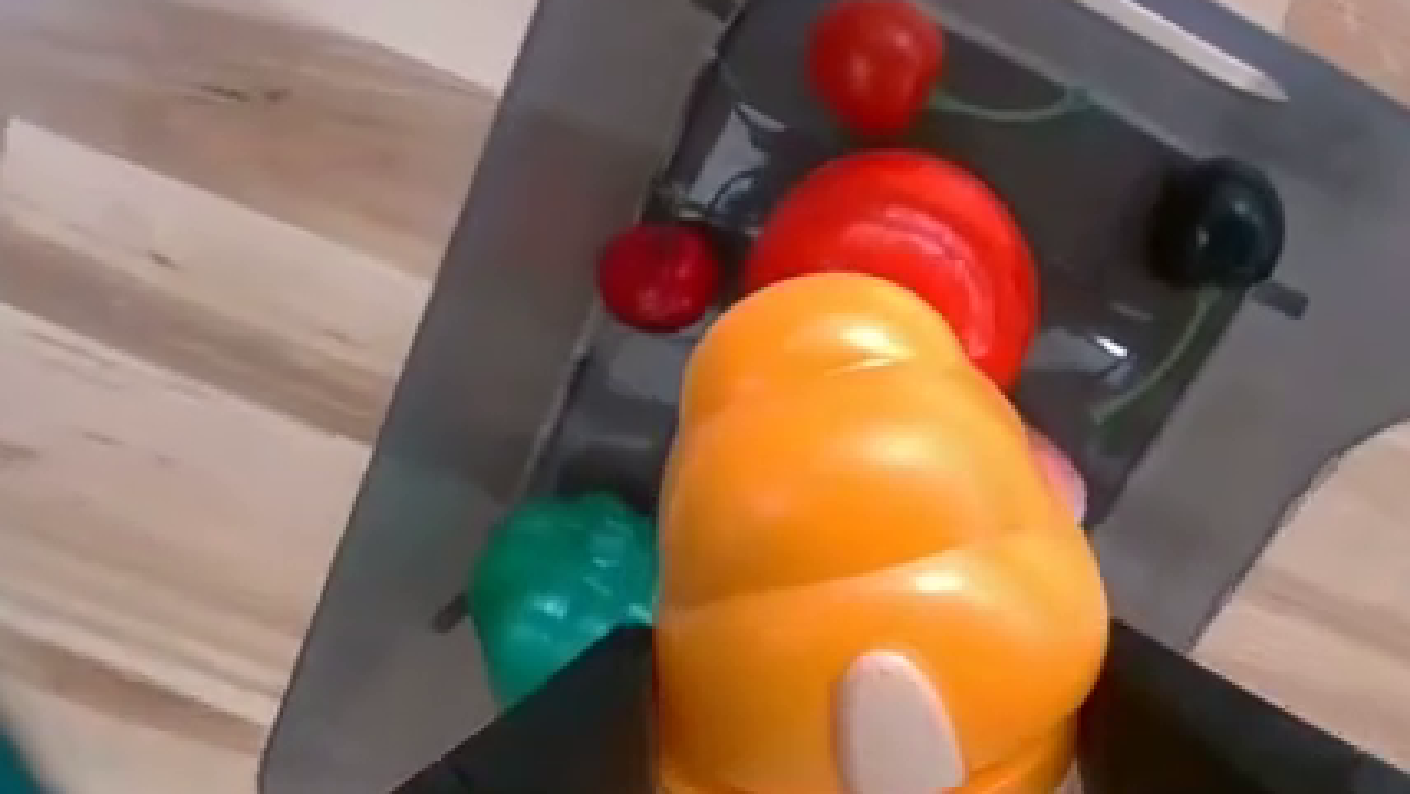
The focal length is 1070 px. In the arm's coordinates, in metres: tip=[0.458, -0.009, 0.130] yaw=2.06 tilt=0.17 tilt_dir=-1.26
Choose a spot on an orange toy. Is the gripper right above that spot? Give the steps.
Orange toy: pixel (884, 604)
Going straight down, the gripper lands at: (884, 671)
Gap right in the picture ≈ 0.000 m
Gap up in the picture ≈ 0.016 m
Picture right, in the arm's axes = (cos(yaw), sin(yaw)) = (cos(2.06), sin(2.06)) = (-0.470, 0.883)
Picture up, in the arm's axes = (-sin(yaw), cos(yaw)) = (-0.883, -0.470)
Move = gap right · picture right + gap up · picture up = 0.000 · (-0.470, 0.883) + 0.016 · (-0.883, -0.470) = (-0.014, -0.008) m
Goal = tip + move = (0.458, -0.009) + (-0.014, -0.008) = (0.444, -0.017) m
Distance to move = √((-0.014)² + (-0.008)²) = 0.016 m
Lined up (within 0.02 m)? 0.016 < 0.02, so yes
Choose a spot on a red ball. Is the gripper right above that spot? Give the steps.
Red ball: pixel (660, 265)
Going straight down, the gripper lands at: (884, 671)
Gap right in the picture ≈ -0.054 m
Gap up in the picture ≈ 0.026 m
Picture right, in the arm's axes = (cos(yaw), sin(yaw)) = (cos(2.06), sin(2.06)) = (-0.470, 0.883)
Picture up, in the arm's axes = (-sin(yaw), cos(yaw)) = (-0.883, -0.470)
Move = gap right · picture right + gap up · picture up = -0.054 · (-0.470, 0.883) + 0.026 · (-0.883, -0.470) = (0.002, -0.060) m
Goal = tip + move = (0.458, -0.009) + (0.002, -0.060) = (0.460, -0.069) m
Distance to move = √(0.002² + (-0.060)²) = 0.060 m
Lined up (within 0.02 m)? 0.060 ≥ 0.02, so no
